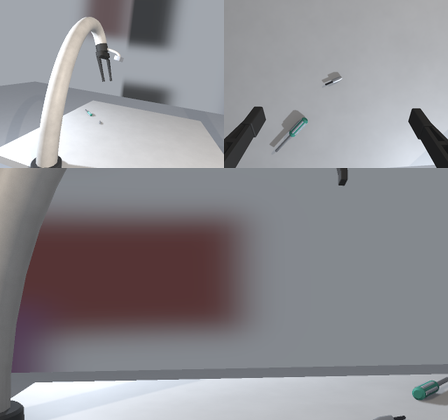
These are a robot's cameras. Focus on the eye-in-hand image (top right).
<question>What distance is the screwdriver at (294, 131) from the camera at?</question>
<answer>35.0 cm</answer>
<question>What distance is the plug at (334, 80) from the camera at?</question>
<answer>34.1 cm</answer>
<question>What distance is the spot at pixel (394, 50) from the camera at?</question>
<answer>34.5 cm</answer>
